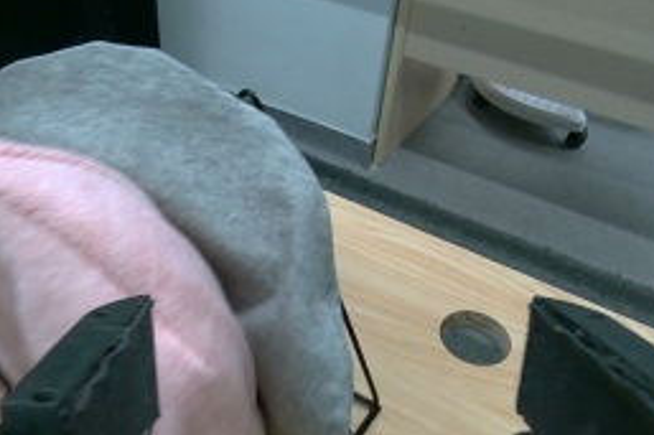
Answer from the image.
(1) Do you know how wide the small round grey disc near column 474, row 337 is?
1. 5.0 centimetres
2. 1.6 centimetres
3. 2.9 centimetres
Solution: 1
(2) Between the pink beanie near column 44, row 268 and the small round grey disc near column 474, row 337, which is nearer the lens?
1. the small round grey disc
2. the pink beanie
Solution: 2
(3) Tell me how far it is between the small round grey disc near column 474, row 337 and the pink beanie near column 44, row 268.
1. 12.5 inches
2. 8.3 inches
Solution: 1
